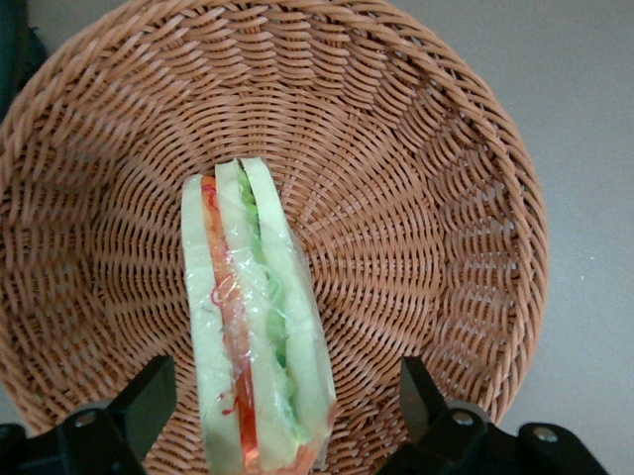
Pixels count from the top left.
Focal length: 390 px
1. What depth would a depth sensor at the camera report for the basket @ (436, 168)? Use m. Return JSON.
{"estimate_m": 0.222}
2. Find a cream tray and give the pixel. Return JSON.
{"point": null}
3. Check whether the camera can see a sandwich. Return JSON.
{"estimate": true}
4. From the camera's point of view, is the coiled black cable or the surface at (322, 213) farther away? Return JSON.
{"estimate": null}
5. In the actual world, the surface at (276, 37) is how far from the surface at (523, 60)? Use m. Return JSON.
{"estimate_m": 0.153}
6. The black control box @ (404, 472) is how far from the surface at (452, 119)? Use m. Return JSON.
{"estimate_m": null}
